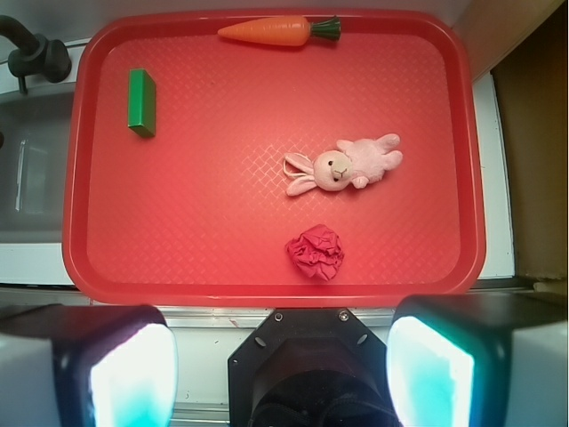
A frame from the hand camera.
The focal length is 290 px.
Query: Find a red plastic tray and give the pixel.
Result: column 267, row 293
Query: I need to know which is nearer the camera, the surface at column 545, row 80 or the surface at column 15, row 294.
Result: The surface at column 545, row 80
